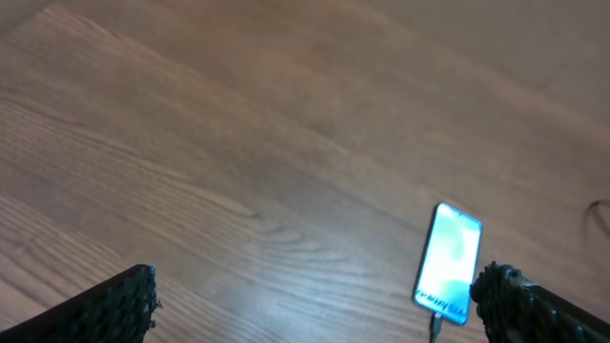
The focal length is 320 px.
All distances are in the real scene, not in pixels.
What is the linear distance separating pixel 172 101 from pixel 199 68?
7.8 cm

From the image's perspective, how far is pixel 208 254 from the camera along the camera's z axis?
0.39 metres

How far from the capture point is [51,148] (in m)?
0.41

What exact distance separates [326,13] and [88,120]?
0.48 metres

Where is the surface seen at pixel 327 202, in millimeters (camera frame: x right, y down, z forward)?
(32, 44, 452)

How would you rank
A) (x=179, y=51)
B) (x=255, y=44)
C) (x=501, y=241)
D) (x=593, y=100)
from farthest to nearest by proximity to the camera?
(x=593, y=100) > (x=255, y=44) > (x=179, y=51) > (x=501, y=241)

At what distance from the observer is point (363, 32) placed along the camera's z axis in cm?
64.0

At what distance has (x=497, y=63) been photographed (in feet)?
2.21

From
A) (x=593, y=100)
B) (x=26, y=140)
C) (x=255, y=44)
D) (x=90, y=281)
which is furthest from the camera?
(x=593, y=100)

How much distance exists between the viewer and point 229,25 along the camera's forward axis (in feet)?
1.88

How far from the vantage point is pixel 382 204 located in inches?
18.43

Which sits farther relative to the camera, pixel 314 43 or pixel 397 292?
pixel 314 43

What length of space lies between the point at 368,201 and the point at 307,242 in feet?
0.37

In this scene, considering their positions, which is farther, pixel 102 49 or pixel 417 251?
pixel 102 49

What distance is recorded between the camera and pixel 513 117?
2.028ft

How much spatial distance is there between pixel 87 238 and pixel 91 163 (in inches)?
3.98

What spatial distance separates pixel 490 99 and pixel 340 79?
1.040 ft

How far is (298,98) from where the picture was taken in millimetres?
527

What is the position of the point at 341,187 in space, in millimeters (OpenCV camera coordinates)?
(55, 24, 468)

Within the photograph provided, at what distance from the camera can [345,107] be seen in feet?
1.77

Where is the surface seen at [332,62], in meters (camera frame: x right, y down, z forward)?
(0.051, -0.202, 0.583)

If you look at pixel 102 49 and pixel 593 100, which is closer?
pixel 102 49

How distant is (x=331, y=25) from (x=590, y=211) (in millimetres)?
587
